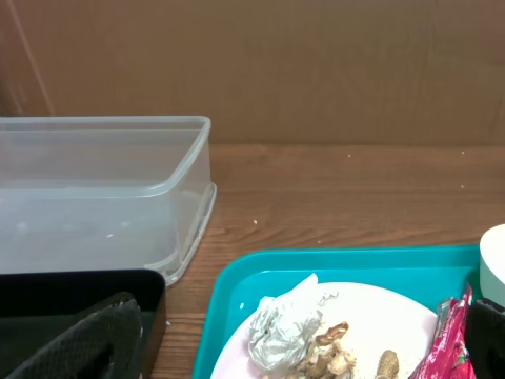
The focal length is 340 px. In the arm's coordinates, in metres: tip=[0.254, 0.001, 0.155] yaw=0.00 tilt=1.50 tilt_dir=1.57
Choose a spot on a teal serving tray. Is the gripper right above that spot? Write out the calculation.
Teal serving tray: pixel (425, 273)
Where the gripper would land: below the picture
Gap right in the picture ≈ 0.122 m
Gap up in the picture ≈ 0.185 m
Picture right, in the arm's axes = (cos(yaw), sin(yaw)) = (cos(0.00), sin(0.00)) = (1.000, 0.000)
Picture up, in the arm's axes = (-sin(yaw), cos(yaw)) = (0.000, 1.000)
Move = gap right · picture right + gap up · picture up = 0.122 · (1.000, 0.000) + 0.185 · (0.000, 1.000) = (0.122, 0.185) m
New position = tip + move = (0.254, 0.001) + (0.122, 0.185) = (0.376, 0.186) m
Length of the move = √(0.122² + 0.185²) = 0.222 m
Lined up (within 0.02 m)? 0.222 ≥ 0.02, so no
